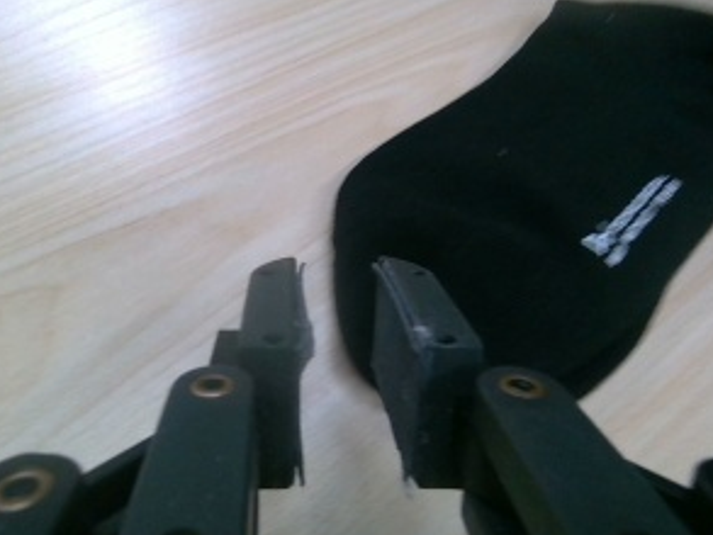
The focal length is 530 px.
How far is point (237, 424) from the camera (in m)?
0.07
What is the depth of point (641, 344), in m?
0.14
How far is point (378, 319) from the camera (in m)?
0.10
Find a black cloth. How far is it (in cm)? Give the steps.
Location: (551, 193)
Opposite edges: (472, 90), (652, 314)
Apparent size = sqrt((652 - 472)^2 + (314 - 90)^2) = 287 px
Real size: about 9.5 cm
Depth = focal length * real size / apparent size = 530 * 9.5 / 287 = 17.5 cm
